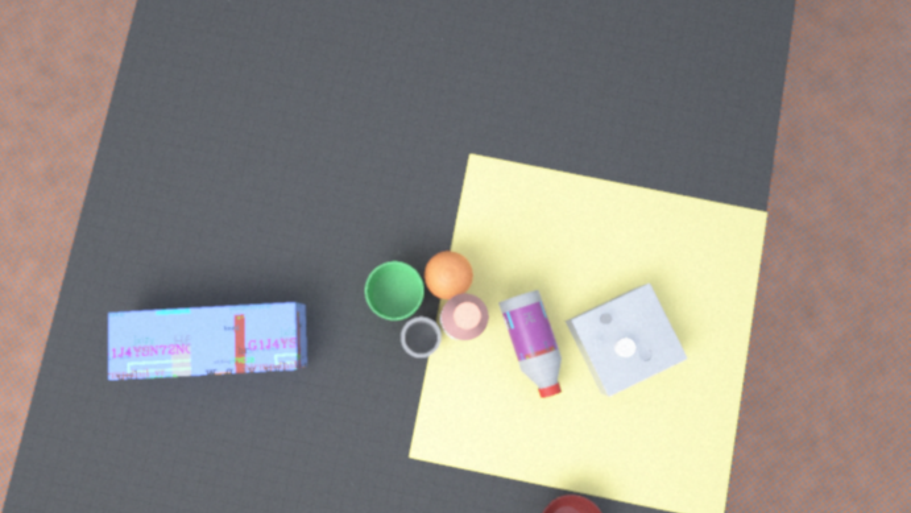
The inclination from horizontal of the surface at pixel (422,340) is 0°.
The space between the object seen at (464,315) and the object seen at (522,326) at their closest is 0.9 inches.
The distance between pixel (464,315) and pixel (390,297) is 6.9 inches.
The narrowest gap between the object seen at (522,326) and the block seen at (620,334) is 1.0 inches.
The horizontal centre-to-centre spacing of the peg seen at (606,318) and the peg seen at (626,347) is 1.7 inches.
